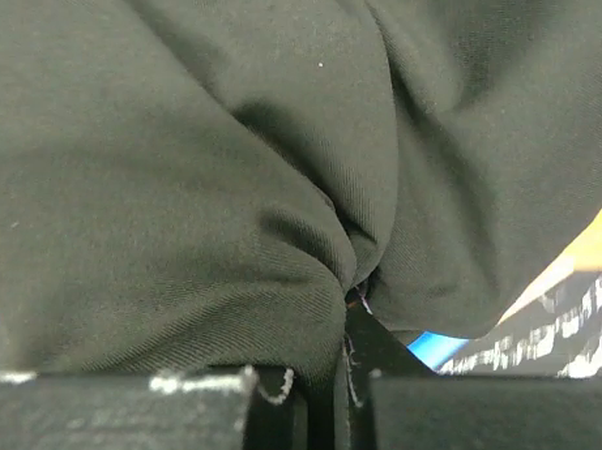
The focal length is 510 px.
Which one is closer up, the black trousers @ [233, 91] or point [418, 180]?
the black trousers @ [233, 91]

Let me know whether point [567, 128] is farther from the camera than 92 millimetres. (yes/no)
yes

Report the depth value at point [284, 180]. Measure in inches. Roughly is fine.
4 inches

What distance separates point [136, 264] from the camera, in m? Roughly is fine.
0.08 metres

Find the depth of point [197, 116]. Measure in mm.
93 millimetres

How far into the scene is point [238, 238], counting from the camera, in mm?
87 millimetres

